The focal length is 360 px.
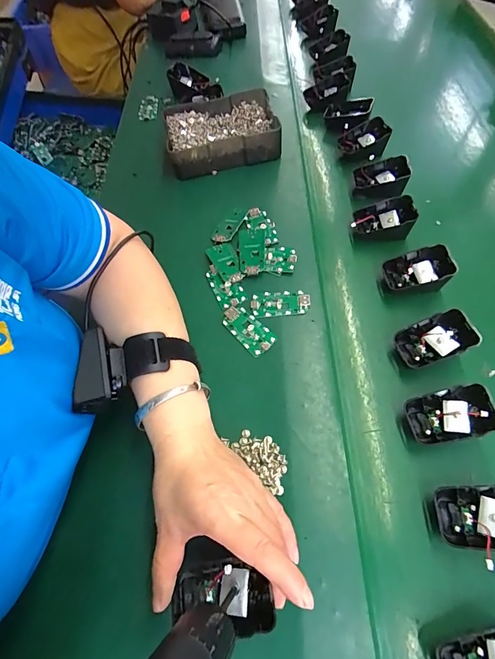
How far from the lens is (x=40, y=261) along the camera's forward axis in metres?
0.275

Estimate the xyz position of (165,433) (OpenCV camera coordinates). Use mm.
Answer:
(-62, 79, 275)

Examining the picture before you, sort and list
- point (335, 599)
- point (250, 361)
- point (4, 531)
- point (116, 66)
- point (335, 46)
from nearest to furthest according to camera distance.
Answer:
point (4, 531), point (335, 599), point (250, 361), point (335, 46), point (116, 66)

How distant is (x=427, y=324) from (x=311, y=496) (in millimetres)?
202

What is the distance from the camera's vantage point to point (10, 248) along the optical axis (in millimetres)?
248

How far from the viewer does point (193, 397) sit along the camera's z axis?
0.294 m

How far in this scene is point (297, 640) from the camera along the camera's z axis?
0.854 ft

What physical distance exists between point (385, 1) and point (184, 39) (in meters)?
0.904

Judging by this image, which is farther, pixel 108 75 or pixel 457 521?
pixel 108 75

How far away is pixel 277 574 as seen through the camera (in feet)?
0.707

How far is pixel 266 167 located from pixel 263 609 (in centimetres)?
51.0

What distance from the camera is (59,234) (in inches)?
10.91

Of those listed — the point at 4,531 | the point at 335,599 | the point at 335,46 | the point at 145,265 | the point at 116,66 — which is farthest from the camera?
the point at 116,66

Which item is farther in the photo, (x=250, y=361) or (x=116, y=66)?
(x=116, y=66)

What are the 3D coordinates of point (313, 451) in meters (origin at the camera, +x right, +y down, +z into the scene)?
(0.059, 0.110, 0.325)

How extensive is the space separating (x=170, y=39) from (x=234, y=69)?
0.489 ft

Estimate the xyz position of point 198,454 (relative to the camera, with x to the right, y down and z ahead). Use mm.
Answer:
(-36, 92, 266)

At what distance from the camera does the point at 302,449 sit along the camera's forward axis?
327 mm

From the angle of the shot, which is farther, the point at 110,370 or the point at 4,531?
the point at 110,370

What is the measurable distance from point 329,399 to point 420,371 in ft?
0.318

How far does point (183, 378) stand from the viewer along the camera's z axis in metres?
0.299

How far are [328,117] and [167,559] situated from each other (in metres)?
0.616

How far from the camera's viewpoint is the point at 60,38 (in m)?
1.000
